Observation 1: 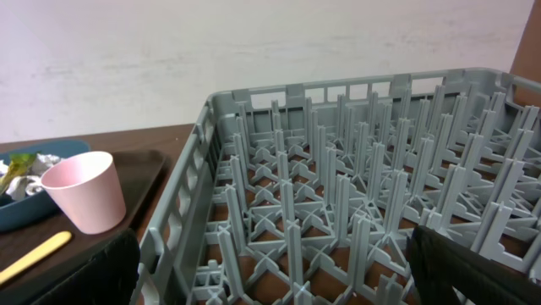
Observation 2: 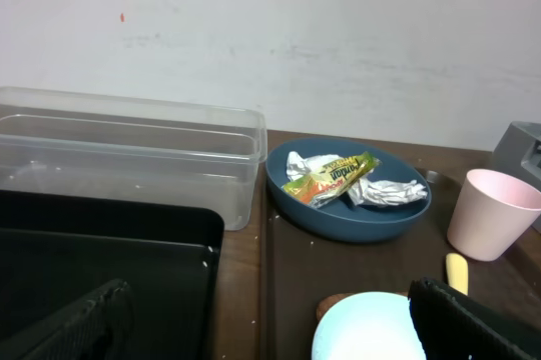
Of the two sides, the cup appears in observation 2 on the right.
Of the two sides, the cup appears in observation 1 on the left.
